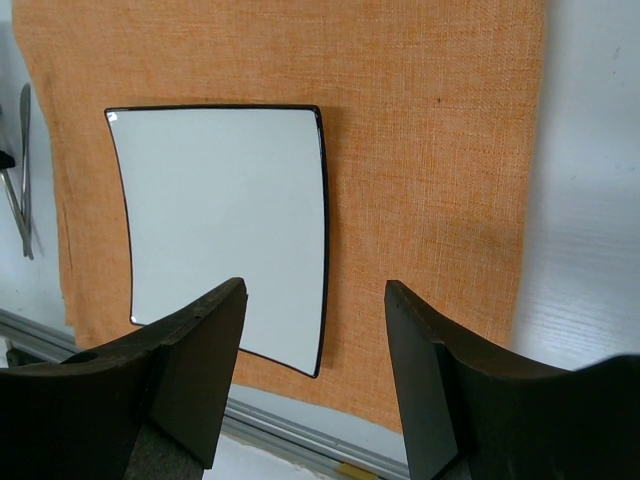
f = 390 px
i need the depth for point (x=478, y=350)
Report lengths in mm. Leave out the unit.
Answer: 81
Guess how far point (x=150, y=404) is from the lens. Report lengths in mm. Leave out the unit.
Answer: 72
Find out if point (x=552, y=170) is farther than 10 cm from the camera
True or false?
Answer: true
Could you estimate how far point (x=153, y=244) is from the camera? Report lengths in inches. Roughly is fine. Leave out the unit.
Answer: 15
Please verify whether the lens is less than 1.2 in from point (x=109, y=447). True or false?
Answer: false
